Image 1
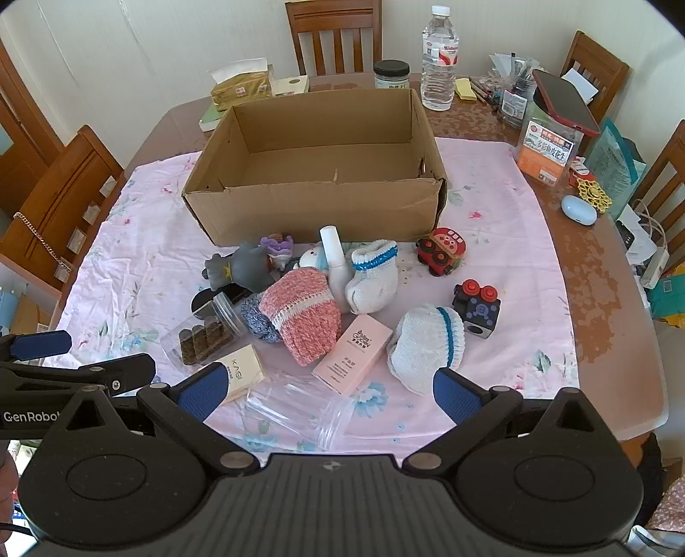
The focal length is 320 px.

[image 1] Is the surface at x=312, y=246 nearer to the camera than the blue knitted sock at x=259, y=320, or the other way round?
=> The blue knitted sock at x=259, y=320
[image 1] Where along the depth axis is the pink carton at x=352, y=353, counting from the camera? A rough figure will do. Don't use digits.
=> Two hundred ninety-seven millimetres
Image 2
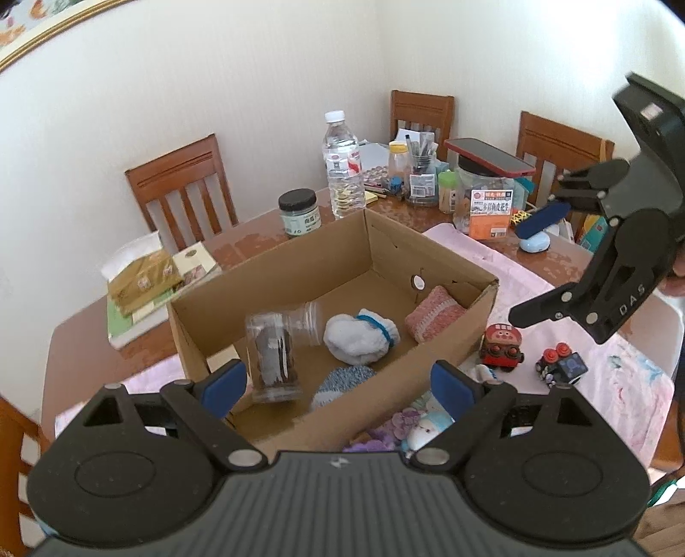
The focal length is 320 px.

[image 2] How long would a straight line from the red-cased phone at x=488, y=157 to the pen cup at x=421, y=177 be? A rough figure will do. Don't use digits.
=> One hundred eighty millimetres
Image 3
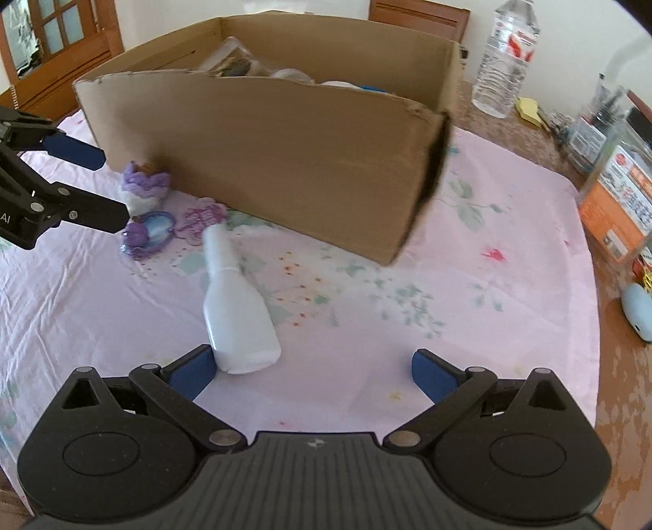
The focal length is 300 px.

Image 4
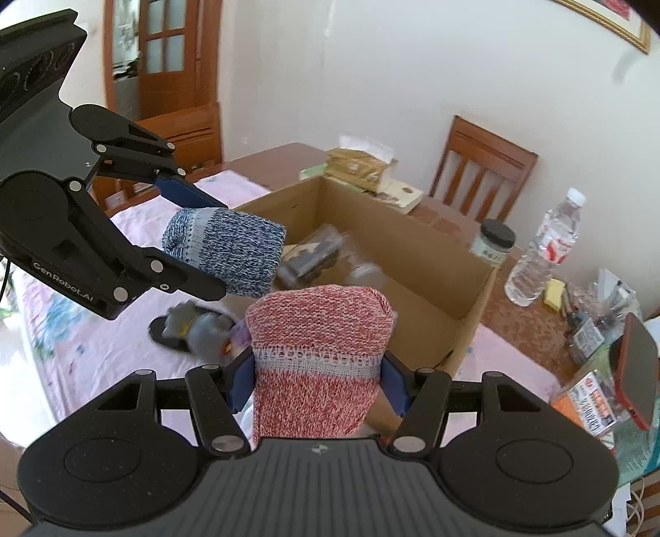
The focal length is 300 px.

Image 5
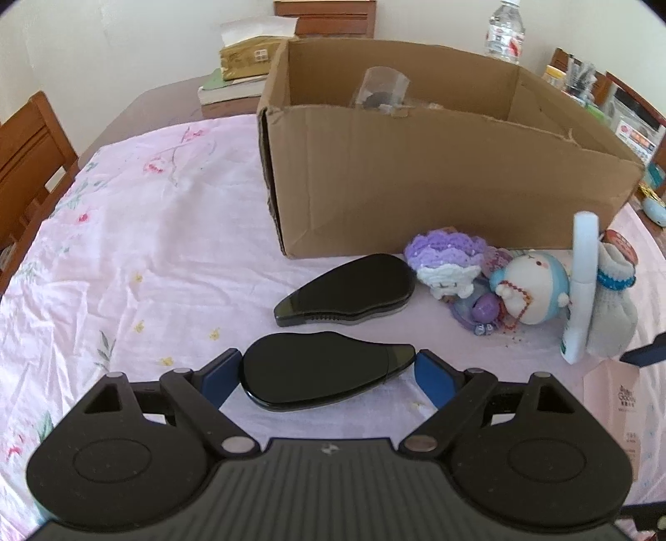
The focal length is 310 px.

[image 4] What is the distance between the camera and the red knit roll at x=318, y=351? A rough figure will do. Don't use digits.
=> One hundred nineteen millimetres
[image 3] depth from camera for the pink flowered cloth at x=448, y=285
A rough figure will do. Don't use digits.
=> One hundred seventy-six millimetres
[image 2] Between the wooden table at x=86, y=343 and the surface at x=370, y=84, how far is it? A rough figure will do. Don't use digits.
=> One thousand five hundred seventy-four millimetres
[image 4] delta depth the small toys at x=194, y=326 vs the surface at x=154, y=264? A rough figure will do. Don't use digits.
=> One hundred sixty-two millimetres
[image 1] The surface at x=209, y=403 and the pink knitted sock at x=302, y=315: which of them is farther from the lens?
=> The pink knitted sock at x=302, y=315
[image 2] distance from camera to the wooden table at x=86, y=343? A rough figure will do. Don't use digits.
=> Four hundred fifty-two millimetres
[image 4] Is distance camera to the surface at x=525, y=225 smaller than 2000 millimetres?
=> Yes
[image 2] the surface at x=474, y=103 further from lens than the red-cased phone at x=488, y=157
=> Yes
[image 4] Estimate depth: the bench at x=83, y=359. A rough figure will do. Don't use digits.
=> Two hundred eighty-two millimetres
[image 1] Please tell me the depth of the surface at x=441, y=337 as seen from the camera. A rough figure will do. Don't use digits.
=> Two hundred seventy-nine millimetres
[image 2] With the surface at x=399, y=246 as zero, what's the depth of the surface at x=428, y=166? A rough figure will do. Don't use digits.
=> One hundred seventy-nine millimetres
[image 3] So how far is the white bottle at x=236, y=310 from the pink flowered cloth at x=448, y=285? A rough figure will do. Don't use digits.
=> One hundred twenty-six millimetres
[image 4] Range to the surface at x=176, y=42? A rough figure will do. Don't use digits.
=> One thousand five hundred thirty-eight millimetres
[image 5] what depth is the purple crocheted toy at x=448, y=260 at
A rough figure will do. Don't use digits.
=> One hundred sixty-four millimetres
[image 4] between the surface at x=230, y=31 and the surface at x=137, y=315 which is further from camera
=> The surface at x=230, y=31
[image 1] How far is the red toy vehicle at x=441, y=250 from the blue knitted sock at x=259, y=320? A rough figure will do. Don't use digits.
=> Two hundred ten millimetres
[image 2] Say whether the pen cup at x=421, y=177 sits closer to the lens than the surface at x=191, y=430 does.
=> No
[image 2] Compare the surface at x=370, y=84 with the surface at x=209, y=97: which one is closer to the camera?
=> The surface at x=209, y=97
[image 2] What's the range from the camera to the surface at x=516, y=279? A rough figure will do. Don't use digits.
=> Four hundred twenty-seven millimetres
